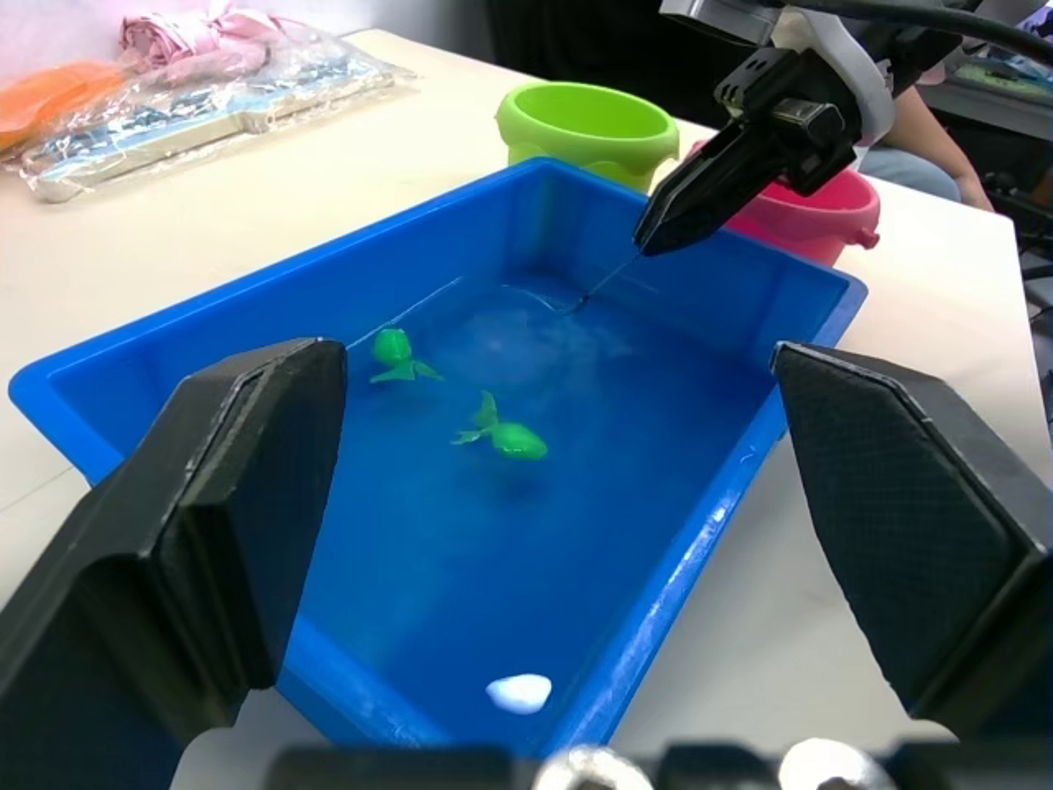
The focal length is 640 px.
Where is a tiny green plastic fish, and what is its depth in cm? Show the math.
Position in the image: (392, 349)
Edge pixels: (404, 332), (406, 380)
Size in the image = sqrt((406 - 404)**2 + (380 - 332)**2) = 48 px
True size ~ 2.3 cm
Distance = focal length * true size / size in the image = 640 * 2.3 / 48 = 30.7 cm
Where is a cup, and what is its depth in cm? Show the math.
Position in the image: (547, 127)
Edge pixels: (497, 113), (676, 149)
Size in the image = sqrt((676 - 497)**2 + (149 - 113)**2) = 183 px
True size ~ 11.5 cm
Distance = focal length * true size / size in the image = 640 * 11.5 / 183 = 40.2 cm
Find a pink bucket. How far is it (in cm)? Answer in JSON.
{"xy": [813, 229], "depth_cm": 33.6}
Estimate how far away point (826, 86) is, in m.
0.240
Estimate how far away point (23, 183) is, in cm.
43.4
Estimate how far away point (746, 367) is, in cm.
34.2
